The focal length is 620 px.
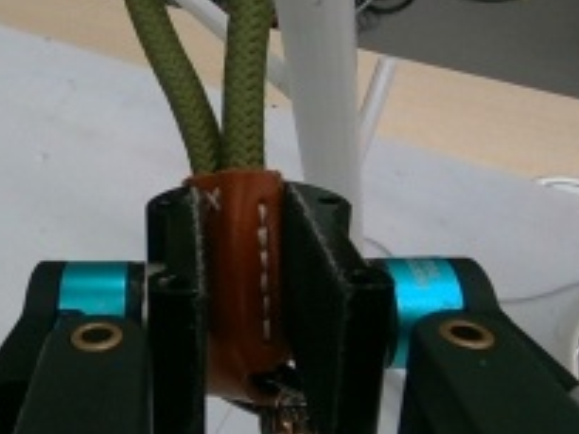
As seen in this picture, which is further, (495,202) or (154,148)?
(154,148)

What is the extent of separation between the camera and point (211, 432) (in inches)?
10.77

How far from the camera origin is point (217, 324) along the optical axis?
0.096 meters

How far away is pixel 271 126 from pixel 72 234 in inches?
5.24

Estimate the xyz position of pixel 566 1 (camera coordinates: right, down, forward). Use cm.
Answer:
(54.9, -43.8, 136.4)

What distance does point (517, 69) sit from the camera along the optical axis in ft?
4.197

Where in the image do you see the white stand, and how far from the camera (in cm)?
[316, 4], 15.5 cm

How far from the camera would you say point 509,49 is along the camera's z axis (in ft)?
4.297

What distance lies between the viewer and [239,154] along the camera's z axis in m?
0.104

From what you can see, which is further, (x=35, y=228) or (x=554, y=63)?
(x=554, y=63)

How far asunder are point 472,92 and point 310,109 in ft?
0.758

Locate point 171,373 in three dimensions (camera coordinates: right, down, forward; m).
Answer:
(-0.015, 0.020, 0.077)

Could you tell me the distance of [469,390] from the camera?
0.215 ft

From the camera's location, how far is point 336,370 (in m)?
0.079

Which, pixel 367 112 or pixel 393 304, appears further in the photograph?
pixel 367 112

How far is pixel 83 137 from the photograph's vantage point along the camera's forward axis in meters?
0.383

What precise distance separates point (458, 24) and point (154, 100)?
111.4 cm

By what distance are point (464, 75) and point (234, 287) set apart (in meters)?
0.342
